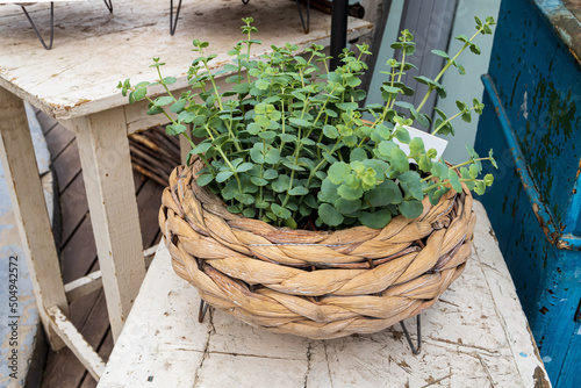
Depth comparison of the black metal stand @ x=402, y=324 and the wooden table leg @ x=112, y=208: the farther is the wooden table leg.
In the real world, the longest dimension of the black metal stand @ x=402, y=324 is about 244 mm.
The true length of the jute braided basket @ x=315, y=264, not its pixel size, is 269 mm.
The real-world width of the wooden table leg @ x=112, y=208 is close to 60 mm.
